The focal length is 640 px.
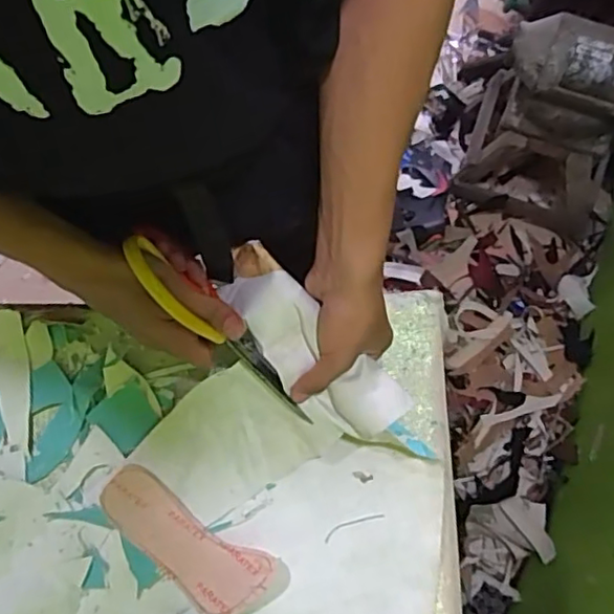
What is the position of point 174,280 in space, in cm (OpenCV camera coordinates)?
(-9.7, -2.0, 46.7)

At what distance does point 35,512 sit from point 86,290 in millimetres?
237

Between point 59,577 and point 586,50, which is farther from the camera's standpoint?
point 586,50

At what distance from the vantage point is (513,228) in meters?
1.459

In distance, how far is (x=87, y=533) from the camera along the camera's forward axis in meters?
0.568

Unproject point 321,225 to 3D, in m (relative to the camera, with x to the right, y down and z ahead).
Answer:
(0.010, -0.061, 0.476)

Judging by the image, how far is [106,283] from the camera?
46.1 centimetres

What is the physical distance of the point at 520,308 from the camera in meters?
1.366

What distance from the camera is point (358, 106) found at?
1.355 ft

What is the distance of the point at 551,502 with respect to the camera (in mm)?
1168

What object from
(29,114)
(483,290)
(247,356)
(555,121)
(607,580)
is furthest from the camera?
(483,290)

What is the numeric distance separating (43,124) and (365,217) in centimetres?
21.9

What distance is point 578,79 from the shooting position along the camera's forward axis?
977 mm

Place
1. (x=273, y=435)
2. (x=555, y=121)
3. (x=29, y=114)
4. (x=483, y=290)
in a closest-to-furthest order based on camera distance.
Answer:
1. (x=29, y=114)
2. (x=273, y=435)
3. (x=555, y=121)
4. (x=483, y=290)

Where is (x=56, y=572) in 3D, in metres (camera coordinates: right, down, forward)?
(-0.216, 0.227, 0.561)

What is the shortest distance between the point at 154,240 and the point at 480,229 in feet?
3.613

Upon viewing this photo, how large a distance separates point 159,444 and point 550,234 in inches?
45.10

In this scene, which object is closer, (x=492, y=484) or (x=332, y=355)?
(x=332, y=355)

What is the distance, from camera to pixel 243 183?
455 millimetres

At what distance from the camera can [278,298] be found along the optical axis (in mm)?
512

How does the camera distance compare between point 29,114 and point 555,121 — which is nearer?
point 29,114

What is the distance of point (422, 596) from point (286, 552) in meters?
0.119

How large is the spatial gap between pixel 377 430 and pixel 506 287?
0.960 metres
